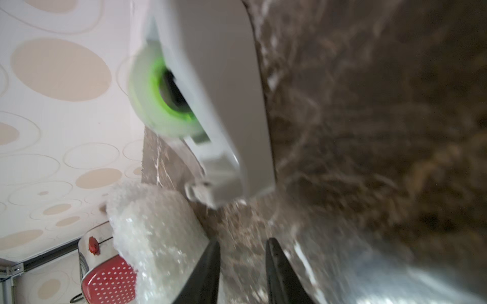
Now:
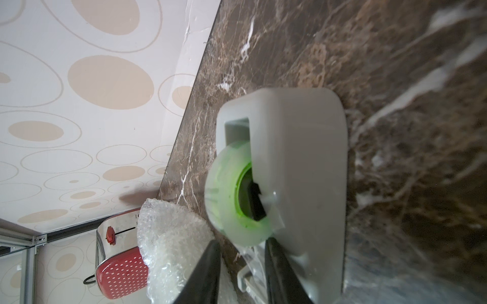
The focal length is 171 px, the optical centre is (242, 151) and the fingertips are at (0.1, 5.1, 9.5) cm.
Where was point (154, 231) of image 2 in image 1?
[124, 206]
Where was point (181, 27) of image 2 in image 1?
[125, 4]
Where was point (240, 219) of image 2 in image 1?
[168, 112]
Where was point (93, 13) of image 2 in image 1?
out of view
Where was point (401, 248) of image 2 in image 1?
[300, 107]
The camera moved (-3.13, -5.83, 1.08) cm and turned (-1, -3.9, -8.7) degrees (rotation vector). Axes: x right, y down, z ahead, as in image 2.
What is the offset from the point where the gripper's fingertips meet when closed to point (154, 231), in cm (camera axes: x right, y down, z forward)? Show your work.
Match in image 1: (124, 206)
Lens distortion: small
With the camera's turn undone = (124, 206) rotated by (1, 3.9, 8.7) degrees = (135, 184)
Parallax in y = 184 - 231 = -47 px
Pixels from centre = 184 - 151 = 33 px
Depth = (focal length * move down - pixels from centre * move ahead) / parallax = (171 * (-5.83) - 33 * 1.08) / (-47) = (-996.93 - 35.64) / (-47) = -1032.57 / (-47) = 22.0 cm
Right of the camera ≈ -11.5 cm
Down from the camera ≈ 9.7 cm
From the fingertips = (right, down, depth) - fingertips = (-11.5, 9.7, 22.0) - (0.1, 5.1, 9.5) = (-11.6, 4.6, 12.5) cm
Would closing now pinch that exact spot? no
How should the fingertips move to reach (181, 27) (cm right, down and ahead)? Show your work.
Match in image 1: (125, 4)
Lens distortion: small
With the camera's turn undone = (125, 4) rotated by (1, 3.9, 8.7) degrees = (162, -10)
Parallax in y = -10 - 27 = -37 px
Pixels from centre = -10 - 151 = -161 px
Depth = (focal length * move down - pixels from centre * move ahead) / parallax = (171 * (-5.83) - (-161) * 1.08) / (-37) = (-996.93 - (-173.88)) / (-37) = -823.05 / (-37) = 22.2 cm
Right of the camera ≈ -8.0 cm
Down from the camera ≈ -15.0 cm
From the fingertips = (right, down, depth) - fingertips = (-8.0, -15.0, 22.2) - (0.1, 5.1, 9.5) = (-8.1, -20.1, 12.7) cm
Would closing now pinch that exact spot? no
